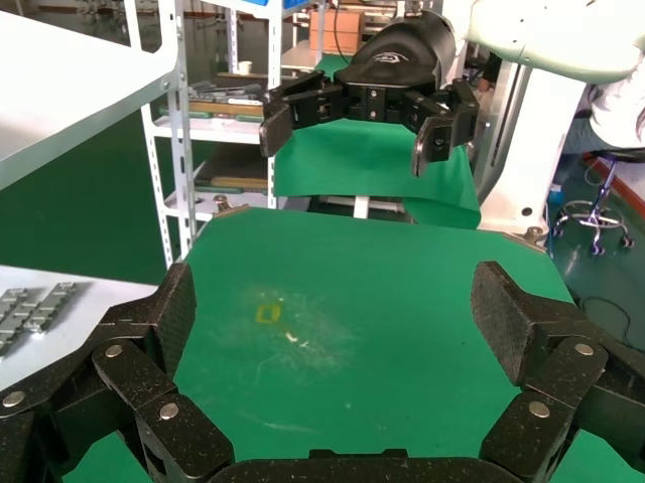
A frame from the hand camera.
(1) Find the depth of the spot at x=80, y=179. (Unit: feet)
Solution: I'd estimate 7.7 feet.
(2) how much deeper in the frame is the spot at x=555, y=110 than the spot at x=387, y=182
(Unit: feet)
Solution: Something like 0.9 feet.
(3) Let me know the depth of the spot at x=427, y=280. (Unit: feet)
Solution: I'd say 2.2 feet.
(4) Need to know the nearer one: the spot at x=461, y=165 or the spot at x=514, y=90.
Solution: The spot at x=461, y=165 is in front.
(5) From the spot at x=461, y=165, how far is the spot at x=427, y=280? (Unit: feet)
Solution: Approximately 2.4 feet.
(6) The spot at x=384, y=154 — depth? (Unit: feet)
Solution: 4.3 feet, roughly.
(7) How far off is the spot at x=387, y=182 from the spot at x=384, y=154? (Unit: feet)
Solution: Somewhere around 0.3 feet.
